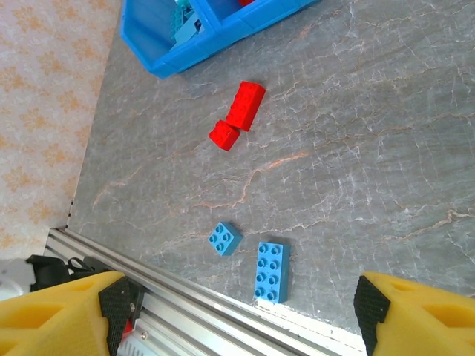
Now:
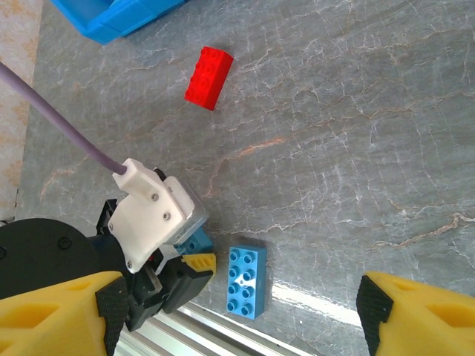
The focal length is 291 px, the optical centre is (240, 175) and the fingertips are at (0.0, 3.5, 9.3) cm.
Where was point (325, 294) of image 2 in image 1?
[340, 282]
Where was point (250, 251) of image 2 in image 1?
[277, 244]
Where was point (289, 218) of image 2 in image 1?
[310, 218]
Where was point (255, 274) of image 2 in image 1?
[280, 265]
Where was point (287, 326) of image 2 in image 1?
[307, 313]
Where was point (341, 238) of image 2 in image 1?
[354, 234]
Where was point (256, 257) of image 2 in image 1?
[281, 250]
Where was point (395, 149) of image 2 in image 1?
[399, 159]
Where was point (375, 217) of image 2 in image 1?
[382, 215]
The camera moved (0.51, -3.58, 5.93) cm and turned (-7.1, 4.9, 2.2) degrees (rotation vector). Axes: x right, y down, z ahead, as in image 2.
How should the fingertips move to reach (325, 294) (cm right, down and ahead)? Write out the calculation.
Same point in image 1: (340, 282)
Lens distortion: small
Without the rotation = (340, 282) rotated by (7.1, -4.9, -2.2) degrees = (313, 237)
Shift in y = 237 - 294 = -57 px
Pixels from centre = 237 - 175 = 62 px
Depth = (focal length × move down - pixels from centre × move ahead) / shift = (291 × (-3.58) - 62 × 5.93) / (-57) = (-1041.78 - 367.66) / (-57) = -1409.44 / (-57) = 24.7 cm
Right of the camera = (x - centre x) × depth / focal length = (325 - 240) × 24.7 / 291 = 7.2 cm
Down from the camera = (y - centre y) × depth / focal length = (294 - 175) × 24.7 / 291 = 10.1 cm
From the fingertips = (right, down, depth) - fingertips = (7.2, 10.1, 24.7) - (0.0, 3.5, 9.3) = (7.2, 6.6, 15.4) cm
Between the fingers? no
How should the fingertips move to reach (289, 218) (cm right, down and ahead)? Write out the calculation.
Same point in image 1: (310, 218)
Lens distortion: small
Without the rotation = (310, 218) rotated by (7.1, -4.9, -2.2) degrees = (284, 179)
Shift in y = 179 - 218 = -39 px
Pixels from centre = 179 - 175 = 4 px
Depth = (focal length × move down - pixels from centre × move ahead) / shift = (291 × (-3.58) - 4 × 5.93) / (-39) = (-1041.78 - 23.72) / (-39) = -1065.5 / (-39) = 27.3 cm
Right of the camera = (x - centre x) × depth / focal length = (289 - 240) × 27.3 / 291 = 4.6 cm
Down from the camera = (y - centre y) × depth / focal length = (218 - 175) × 27.3 / 291 = 4.0 cm
From the fingertips = (right, down, depth) - fingertips = (4.6, 4.0, 27.3) - (0.0, 3.5, 9.3) = (4.6, 0.5, 18.0) cm
Between the fingers? no
